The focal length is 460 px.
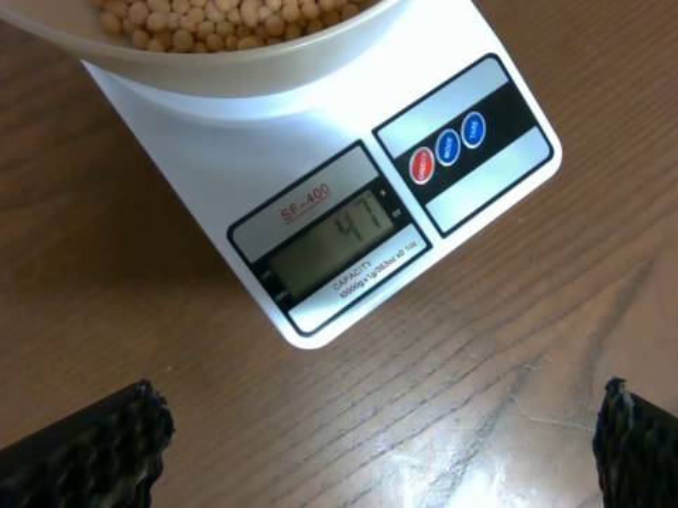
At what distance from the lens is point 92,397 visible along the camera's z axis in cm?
19.9

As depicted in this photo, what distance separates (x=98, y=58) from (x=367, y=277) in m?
0.122

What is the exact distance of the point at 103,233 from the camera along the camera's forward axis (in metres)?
0.205

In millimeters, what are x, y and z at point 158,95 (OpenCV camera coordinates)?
(-70, -62, 187)

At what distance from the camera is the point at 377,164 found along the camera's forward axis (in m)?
0.195

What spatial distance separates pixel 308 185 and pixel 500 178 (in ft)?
0.287

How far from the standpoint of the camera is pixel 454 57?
19.9 centimetres

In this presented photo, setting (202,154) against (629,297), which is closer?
(202,154)

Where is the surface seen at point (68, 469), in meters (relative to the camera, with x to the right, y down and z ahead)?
(-0.041, 0.033, 0.074)

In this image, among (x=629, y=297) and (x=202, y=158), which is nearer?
(x=202, y=158)

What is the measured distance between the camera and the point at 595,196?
0.218 m

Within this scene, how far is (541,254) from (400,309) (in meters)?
0.075

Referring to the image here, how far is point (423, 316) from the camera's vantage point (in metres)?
0.209

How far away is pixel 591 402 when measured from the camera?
0.687ft

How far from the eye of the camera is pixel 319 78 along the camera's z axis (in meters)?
0.153

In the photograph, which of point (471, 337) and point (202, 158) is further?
point (471, 337)

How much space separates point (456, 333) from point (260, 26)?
151 mm

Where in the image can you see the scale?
(353, 242)
